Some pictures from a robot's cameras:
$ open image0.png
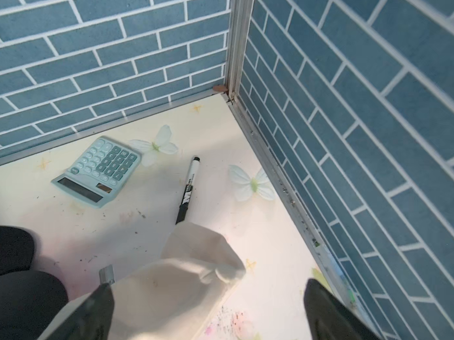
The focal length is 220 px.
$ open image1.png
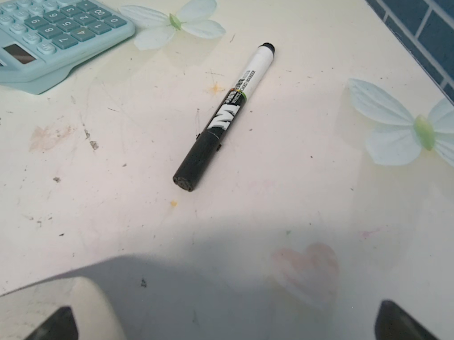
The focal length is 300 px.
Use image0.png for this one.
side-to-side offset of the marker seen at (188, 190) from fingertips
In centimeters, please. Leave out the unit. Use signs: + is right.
-3.4

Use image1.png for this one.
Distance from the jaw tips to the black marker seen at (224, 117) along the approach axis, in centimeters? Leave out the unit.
14.3

